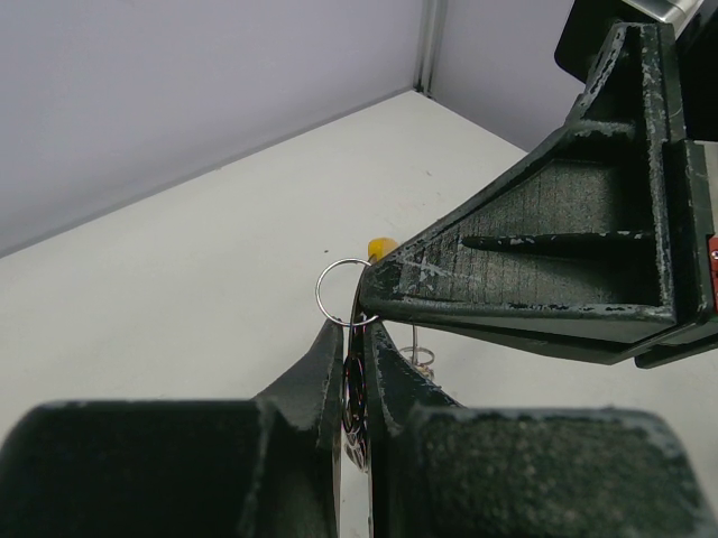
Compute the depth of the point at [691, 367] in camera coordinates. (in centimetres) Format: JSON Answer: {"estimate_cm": 44.5}
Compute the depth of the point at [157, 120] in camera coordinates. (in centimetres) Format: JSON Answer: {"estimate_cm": 58.3}
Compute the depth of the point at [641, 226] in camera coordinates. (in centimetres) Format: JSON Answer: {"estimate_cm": 11.8}
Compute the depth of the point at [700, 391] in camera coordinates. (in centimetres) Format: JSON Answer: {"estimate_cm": 42.8}
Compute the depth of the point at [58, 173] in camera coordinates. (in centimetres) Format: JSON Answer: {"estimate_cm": 54.0}
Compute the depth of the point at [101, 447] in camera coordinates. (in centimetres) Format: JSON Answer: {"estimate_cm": 3.2}
